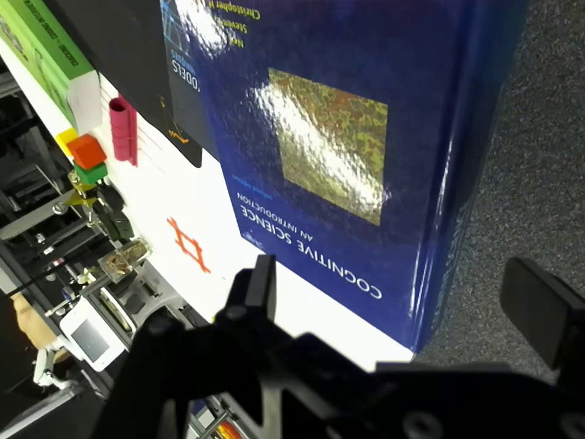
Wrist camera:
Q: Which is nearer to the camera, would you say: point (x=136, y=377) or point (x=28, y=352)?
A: Point (x=136, y=377) is nearer.
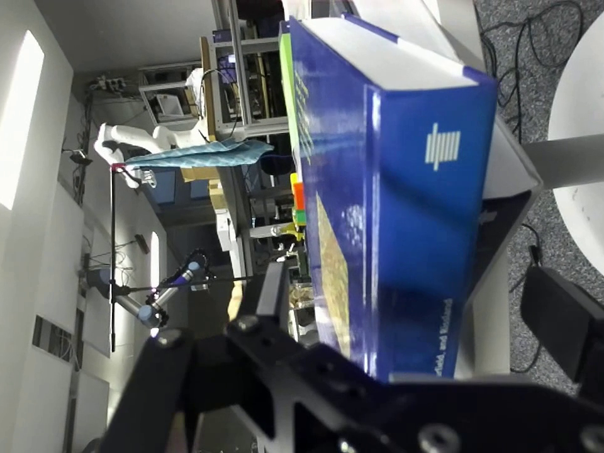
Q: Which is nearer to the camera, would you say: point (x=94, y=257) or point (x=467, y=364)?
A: Point (x=467, y=364) is nearer.
